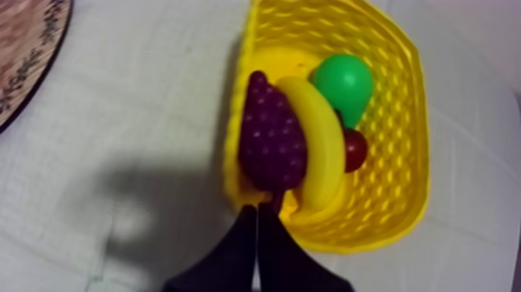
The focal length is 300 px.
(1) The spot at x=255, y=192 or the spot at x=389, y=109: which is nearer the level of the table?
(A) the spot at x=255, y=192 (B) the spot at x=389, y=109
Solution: A
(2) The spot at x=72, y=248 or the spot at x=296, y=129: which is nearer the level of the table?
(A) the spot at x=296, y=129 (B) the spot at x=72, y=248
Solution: B
